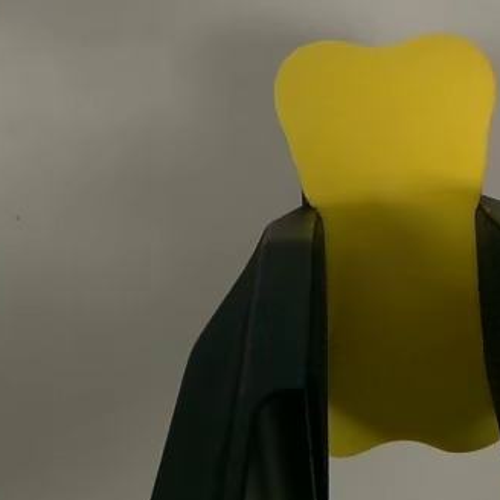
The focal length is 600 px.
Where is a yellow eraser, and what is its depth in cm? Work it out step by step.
Pixel: (392, 244)
Edge pixels: (383, 46), (397, 439)
Span in pixels = √((397 - 383)² + (439 - 46)²) = 393 px
Actual span ≈ 6.0 cm
Depth = focal length × actual span / span in pixels = 600 × 6.0 / 393 = 9.2 cm
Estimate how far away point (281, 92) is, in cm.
9.8
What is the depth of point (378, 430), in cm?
8.7
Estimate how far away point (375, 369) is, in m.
0.088
